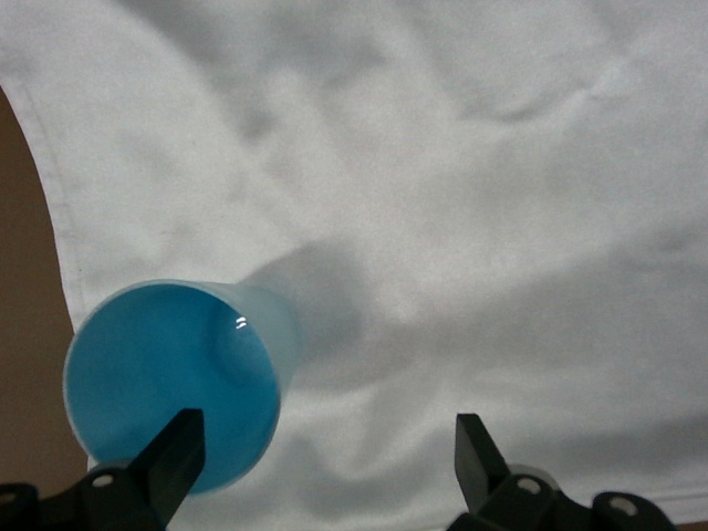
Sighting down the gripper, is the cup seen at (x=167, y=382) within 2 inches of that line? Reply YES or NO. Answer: NO.
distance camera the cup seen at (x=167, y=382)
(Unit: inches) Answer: ~7.5 inches.
